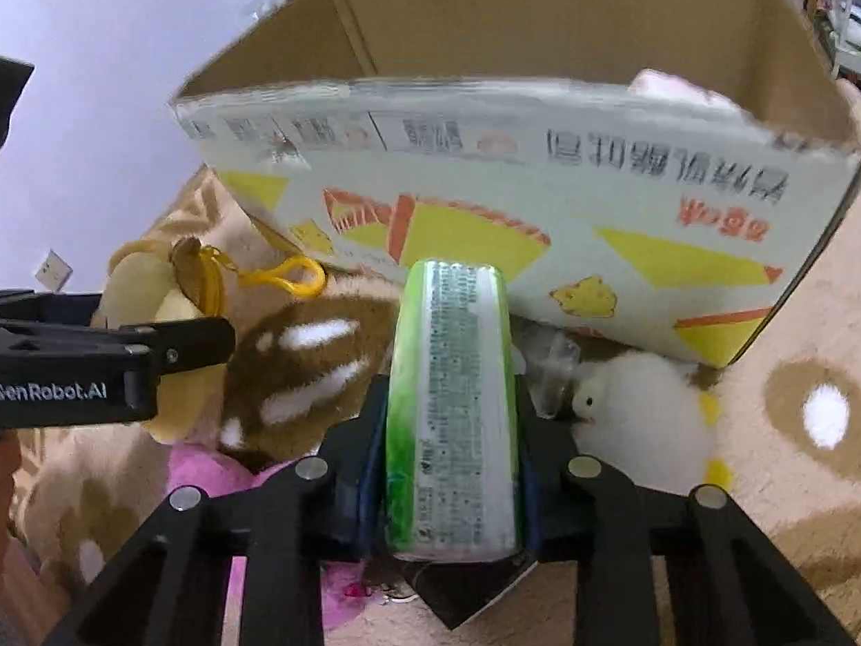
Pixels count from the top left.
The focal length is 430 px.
**Question:** So the gripper opens to 1.4 centimeters. Is the green tissue pack too wide for it? Answer in JSON.
**Answer:** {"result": true}

**Question:** Ignoring horizontal offset, is the black packet down or up from the green tissue pack in the frame? Answer in JSON.
**Answer:** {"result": "down"}

**Question:** in the frame, does the pale pink plush sit left or right of the black packet? Answer in JSON.
**Answer:** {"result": "right"}

**Question:** Where is the green tissue pack vertically in the frame compared to the open cardboard box seen at (x=517, y=180), up or down? Answer in JSON.
**Answer:** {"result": "down"}

